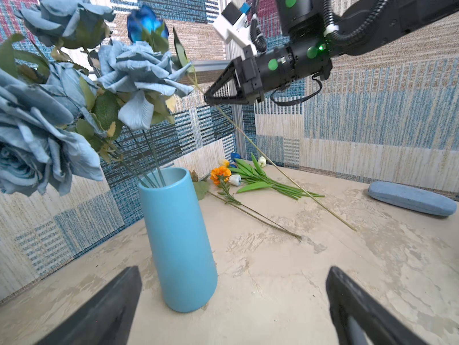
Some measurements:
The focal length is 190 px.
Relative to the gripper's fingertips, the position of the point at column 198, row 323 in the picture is lower.
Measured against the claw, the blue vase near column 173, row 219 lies left.
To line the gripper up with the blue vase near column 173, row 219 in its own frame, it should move 76 millimeters left and 91 millimeters down.
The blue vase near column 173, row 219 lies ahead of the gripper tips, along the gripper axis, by 146 millimeters.
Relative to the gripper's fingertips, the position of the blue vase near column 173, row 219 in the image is higher.
